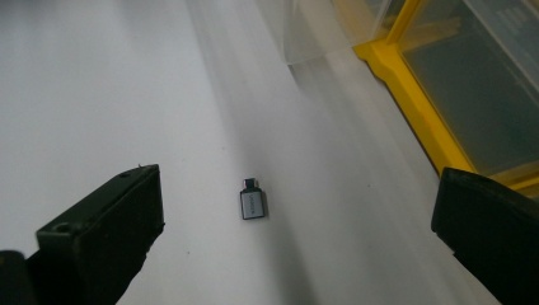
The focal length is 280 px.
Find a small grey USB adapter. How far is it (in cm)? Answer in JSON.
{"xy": [252, 198], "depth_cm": 18.1}
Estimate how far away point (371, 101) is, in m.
0.21
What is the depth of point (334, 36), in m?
0.18
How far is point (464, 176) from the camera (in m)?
0.08
